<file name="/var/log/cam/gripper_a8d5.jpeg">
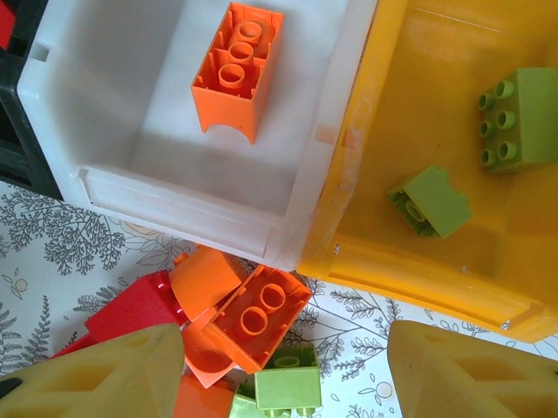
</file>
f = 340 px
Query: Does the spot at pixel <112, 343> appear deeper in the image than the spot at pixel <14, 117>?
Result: No.
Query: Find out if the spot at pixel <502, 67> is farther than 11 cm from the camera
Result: Yes.
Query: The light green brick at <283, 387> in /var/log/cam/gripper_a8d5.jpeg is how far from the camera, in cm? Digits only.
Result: 16.1
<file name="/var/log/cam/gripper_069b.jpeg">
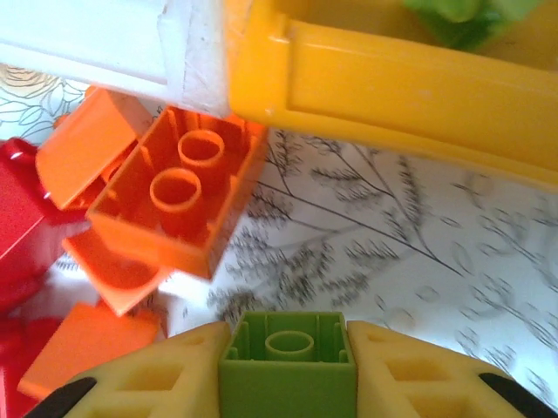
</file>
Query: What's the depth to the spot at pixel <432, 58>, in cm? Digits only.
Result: 7.1
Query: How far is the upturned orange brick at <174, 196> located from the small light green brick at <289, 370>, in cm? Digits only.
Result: 5.3
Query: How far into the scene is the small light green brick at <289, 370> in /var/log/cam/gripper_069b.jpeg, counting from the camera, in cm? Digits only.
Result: 7.0
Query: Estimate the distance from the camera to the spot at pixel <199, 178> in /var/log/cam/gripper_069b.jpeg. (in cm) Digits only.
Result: 9.6
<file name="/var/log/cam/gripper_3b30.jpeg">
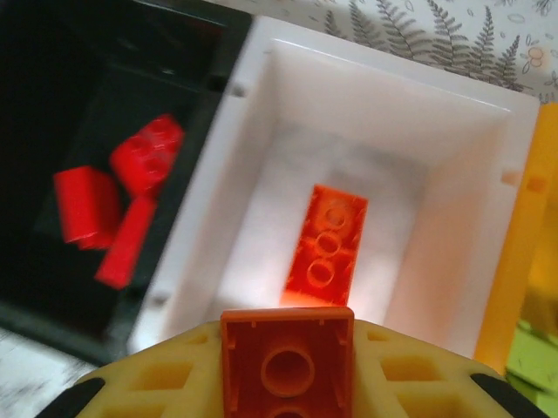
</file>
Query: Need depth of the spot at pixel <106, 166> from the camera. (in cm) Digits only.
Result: 21.2
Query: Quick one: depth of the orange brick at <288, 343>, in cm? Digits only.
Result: 7.8
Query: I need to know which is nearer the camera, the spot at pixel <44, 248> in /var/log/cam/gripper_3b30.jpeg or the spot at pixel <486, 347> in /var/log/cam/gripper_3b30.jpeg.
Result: spot at pixel <486, 347> in /var/log/cam/gripper_3b30.jpeg
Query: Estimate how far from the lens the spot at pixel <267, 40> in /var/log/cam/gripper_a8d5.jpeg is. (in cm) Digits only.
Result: 18.3
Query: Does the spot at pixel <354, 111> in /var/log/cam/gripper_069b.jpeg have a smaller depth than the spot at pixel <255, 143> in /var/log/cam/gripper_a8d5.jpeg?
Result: Yes.
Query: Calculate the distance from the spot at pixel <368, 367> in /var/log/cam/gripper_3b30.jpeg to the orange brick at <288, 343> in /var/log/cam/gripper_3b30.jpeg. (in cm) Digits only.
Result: 1.9
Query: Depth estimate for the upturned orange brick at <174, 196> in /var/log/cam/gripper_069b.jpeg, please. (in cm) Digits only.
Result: 9.2
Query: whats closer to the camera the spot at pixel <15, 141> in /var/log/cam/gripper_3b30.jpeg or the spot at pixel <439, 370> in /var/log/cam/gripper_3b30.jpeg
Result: spot at pixel <439, 370> in /var/log/cam/gripper_3b30.jpeg
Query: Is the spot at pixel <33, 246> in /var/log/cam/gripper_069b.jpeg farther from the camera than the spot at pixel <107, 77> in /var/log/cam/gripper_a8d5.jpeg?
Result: No.
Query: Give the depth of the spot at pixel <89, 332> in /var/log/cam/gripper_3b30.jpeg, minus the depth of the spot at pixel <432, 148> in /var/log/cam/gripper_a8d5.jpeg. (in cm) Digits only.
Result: -3.4
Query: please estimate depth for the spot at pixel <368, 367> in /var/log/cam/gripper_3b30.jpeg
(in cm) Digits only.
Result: 6.8
